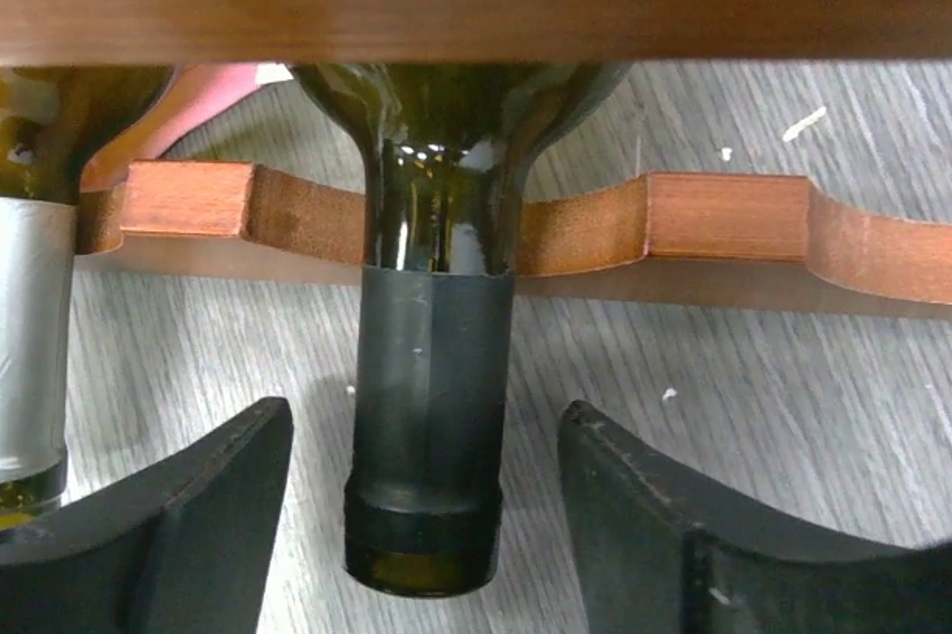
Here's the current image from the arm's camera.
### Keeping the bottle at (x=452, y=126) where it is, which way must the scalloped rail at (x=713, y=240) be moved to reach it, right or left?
left

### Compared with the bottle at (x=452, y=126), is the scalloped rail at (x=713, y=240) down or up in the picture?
down

